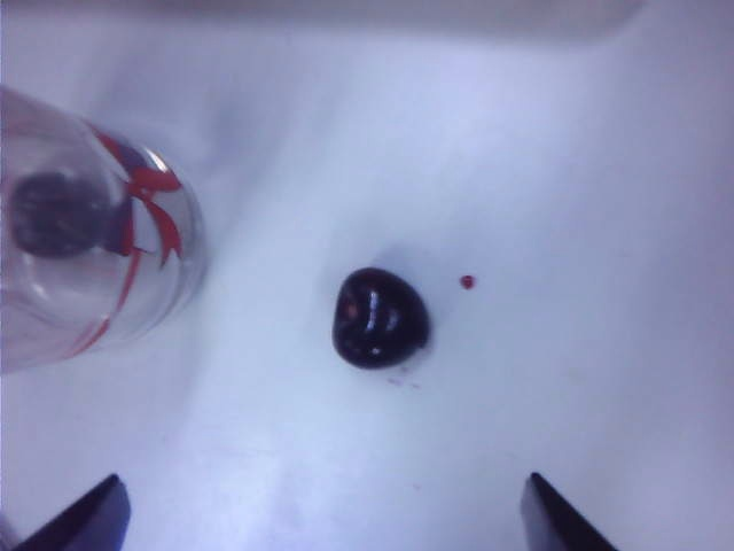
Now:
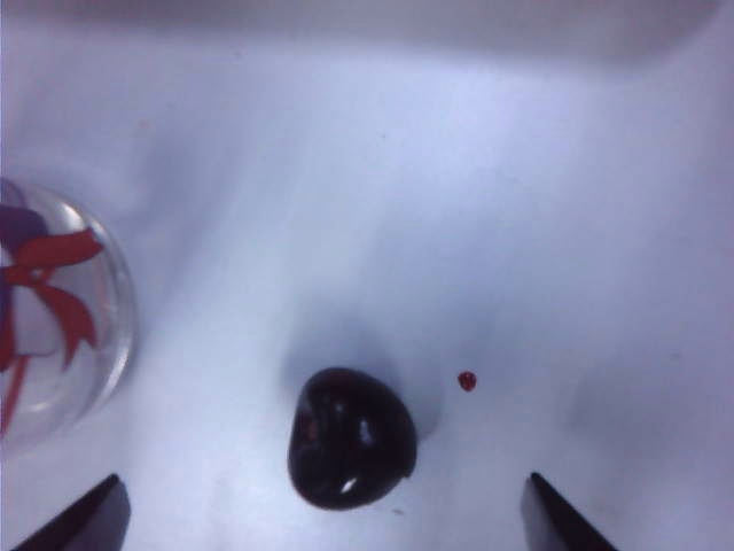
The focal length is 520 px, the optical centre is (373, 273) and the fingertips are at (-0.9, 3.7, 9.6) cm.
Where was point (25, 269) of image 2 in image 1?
[137, 186]
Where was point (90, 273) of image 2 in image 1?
[175, 202]
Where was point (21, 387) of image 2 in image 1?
[135, 273]
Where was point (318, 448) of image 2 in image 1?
[355, 323]
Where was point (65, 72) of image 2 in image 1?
[148, 51]
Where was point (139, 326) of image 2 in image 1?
[209, 250]
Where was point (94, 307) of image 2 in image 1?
[180, 226]
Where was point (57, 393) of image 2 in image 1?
[154, 286]
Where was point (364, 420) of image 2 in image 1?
[390, 306]
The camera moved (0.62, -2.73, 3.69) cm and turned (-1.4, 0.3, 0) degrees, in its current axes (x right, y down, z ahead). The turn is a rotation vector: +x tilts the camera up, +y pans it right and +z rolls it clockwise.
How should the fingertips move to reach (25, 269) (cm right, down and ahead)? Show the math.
In image 1: (137, 186)
Lens distortion: small
Corrected for the turn = (137, 186) rotated by (1.4, -0.3, 0) degrees = (133, 173)
Disparity in x = 133 - 25 = 108 px
Pixels from centre = 133 - 373 = -240 px
Depth = (focal length * move right - pixels from centre * move ahead) / disparity = (520 * 0.62 - (-240) * 3.69) / 108 = (322.4 - (-885.6)) / 108 = 1208 / 108 = 11.2 cm
Right of the camera = (x - centre x) * depth / focal length = (25 - 373) * 11.2 / 520 = -7.5 cm
Down from the camera = (y - centre y) * depth / focal length = (269 - 273) * 11.2 / 520 = -0.1 cm
Offset = (right, down, depth) - fingertips = (-7.5, -0.1, 11.2) - (-0.9, 3.7, 9.6) = (-6.6, -3.8, 1.6) cm
Between the fingers? no
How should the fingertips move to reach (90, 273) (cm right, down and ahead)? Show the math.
In image 1: (175, 202)
Lens distortion: small
Corrected for the turn = (175, 202) rotated by (1.4, -0.3, 0) degrees = (171, 189)
Disparity in y = 189 - 273 = -84 px
Pixels from centre = 189 - 273 = -84 px
Depth = (focal length * move down - pixels from centre * move ahead) / disparity = (520 * (-2.73) - (-84) * 3.69) / (-84) = (-1419.6 - (-309.96)) / (-84) = -1109.64 / (-84) = 13.2 cm
Right of the camera = (x - centre x) * depth / focal length = (90 - 373) * 13.2 / 520 = -7.2 cm
Down from the camera = (y - centre y) * depth / focal length = (273 - 273) * 13.2 / 520 = 0.0 cm
Offset = (right, down, depth) - fingertips = (-7.2, 0.0, 13.2) - (-0.9, 3.7, 9.6) = (-6.3, -3.7, 3.6) cm
Between the fingers? no
